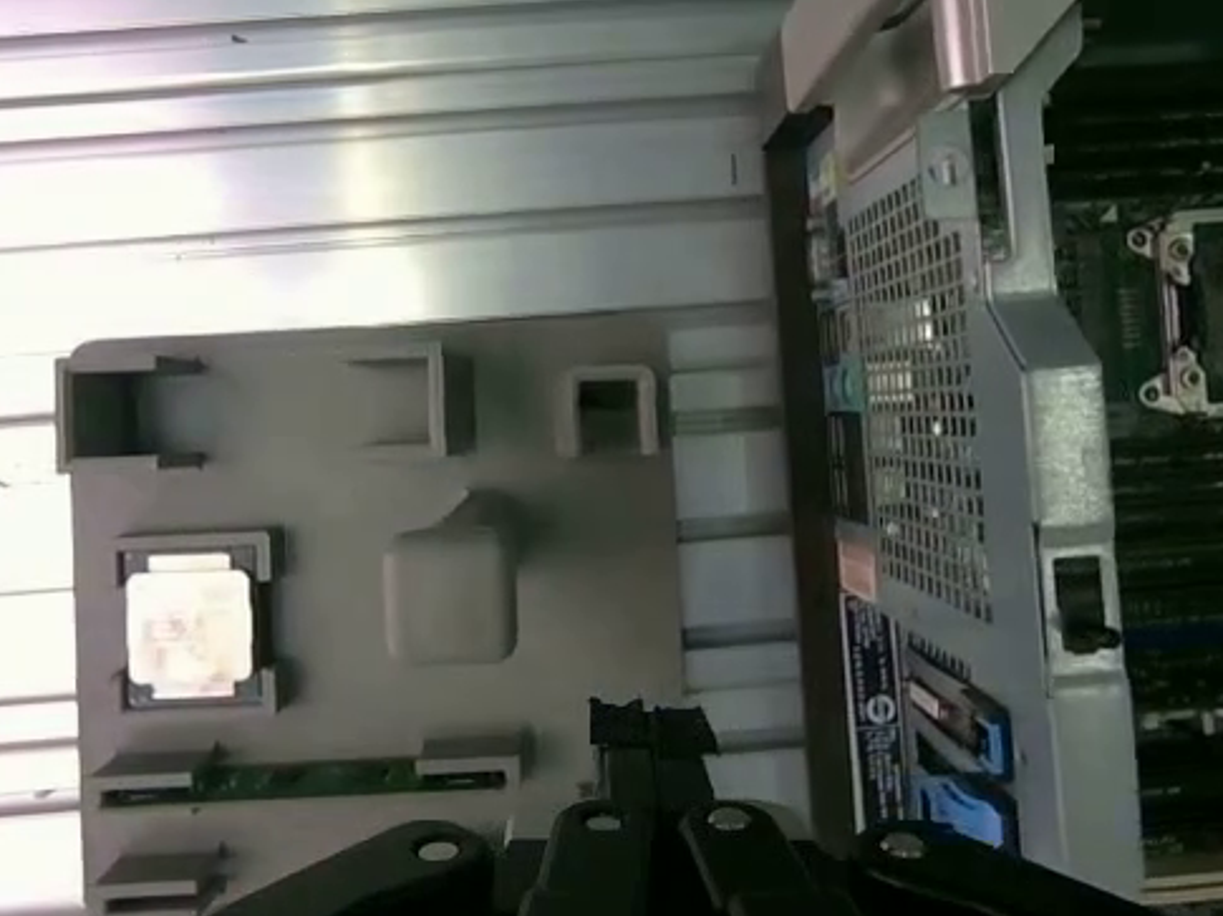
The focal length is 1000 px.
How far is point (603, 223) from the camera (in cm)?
37.4
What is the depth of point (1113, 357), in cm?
35.9
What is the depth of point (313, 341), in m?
0.363
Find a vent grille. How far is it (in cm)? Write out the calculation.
Pixel: (911, 293)
Edge pixels: (900, 188), (935, 596)
Size in pixels = √((935 − 900)² + (596 − 188)²) = 409 px
Physical size ≈ 10.9 cm
Depth = focal length × physical size / size in pixels = 1000 × 10.9 / 409 = 26.7 cm
